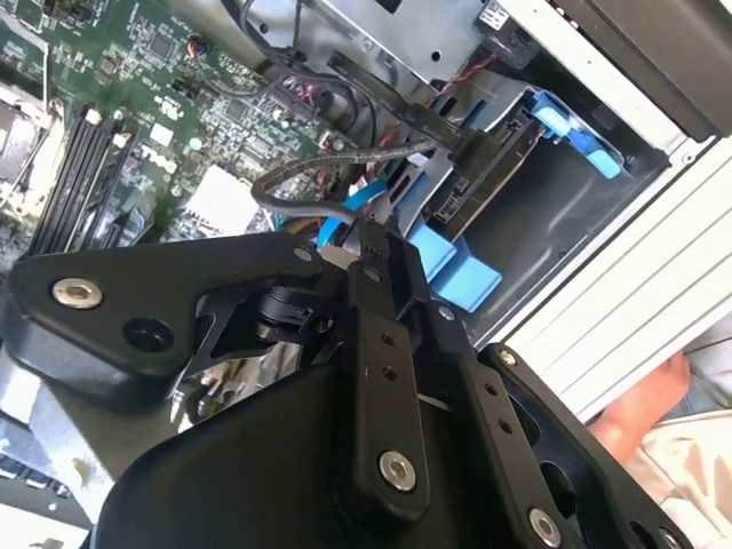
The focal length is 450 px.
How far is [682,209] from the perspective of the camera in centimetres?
38.1

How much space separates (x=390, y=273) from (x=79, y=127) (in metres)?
0.278

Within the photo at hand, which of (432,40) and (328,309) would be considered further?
(432,40)

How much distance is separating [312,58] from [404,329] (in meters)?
0.263

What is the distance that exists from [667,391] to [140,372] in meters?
0.721

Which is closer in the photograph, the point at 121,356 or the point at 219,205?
the point at 121,356

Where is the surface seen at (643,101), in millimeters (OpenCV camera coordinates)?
(106, -66, 171)

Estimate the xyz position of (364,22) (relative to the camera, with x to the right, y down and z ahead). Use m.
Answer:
(0.000, -0.121, 0.217)

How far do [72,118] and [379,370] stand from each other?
0.330 metres

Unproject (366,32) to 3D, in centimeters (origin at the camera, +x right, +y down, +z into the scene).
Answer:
(0.1, -11.8, 21.9)

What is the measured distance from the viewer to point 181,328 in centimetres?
7.3

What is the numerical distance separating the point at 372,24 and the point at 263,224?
0.563ft

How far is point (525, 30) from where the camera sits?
159mm

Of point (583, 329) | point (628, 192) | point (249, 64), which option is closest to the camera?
point (628, 192)

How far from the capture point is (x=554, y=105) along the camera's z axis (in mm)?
184

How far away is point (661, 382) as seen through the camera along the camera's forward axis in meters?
0.610

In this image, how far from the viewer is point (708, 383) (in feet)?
2.205

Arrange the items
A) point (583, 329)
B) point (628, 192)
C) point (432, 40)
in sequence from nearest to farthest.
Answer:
point (628, 192), point (432, 40), point (583, 329)

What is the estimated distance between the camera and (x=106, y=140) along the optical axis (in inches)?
11.82

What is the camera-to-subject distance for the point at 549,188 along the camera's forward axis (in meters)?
0.261

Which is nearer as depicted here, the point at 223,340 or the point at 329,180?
the point at 223,340

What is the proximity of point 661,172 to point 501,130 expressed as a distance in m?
0.068

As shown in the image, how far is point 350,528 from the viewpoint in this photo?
6.2 cm
